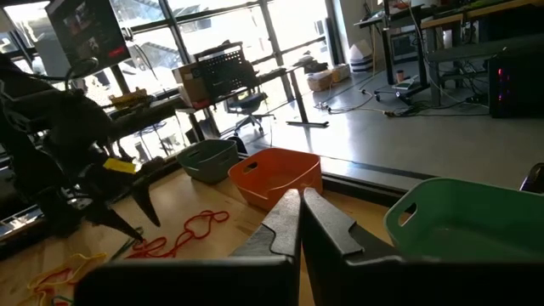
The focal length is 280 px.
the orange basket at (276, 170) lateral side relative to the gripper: Left
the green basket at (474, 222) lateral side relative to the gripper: Right
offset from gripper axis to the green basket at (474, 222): Right: 18.7 cm / down: 10.4 cm
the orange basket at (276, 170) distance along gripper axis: 37.7 cm
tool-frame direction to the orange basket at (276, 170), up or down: Down
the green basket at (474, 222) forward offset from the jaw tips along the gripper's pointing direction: 13.6 cm
